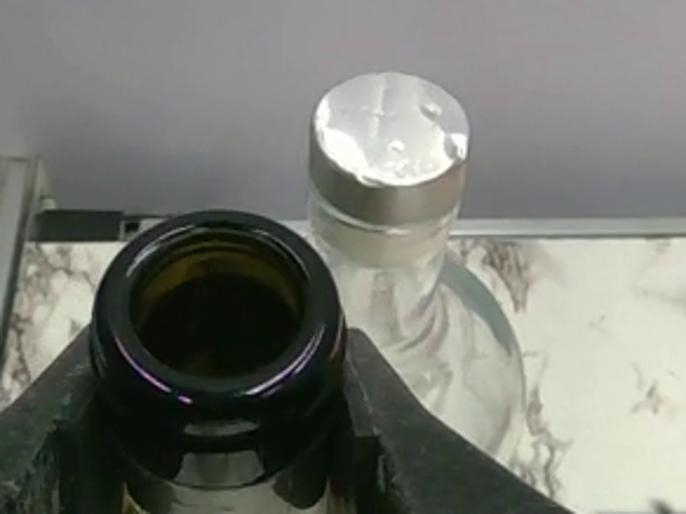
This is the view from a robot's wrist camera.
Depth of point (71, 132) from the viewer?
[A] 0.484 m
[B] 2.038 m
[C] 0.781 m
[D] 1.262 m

A

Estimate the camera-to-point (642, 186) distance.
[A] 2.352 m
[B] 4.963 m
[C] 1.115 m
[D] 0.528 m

D

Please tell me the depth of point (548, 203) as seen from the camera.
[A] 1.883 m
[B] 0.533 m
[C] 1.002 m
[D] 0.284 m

B

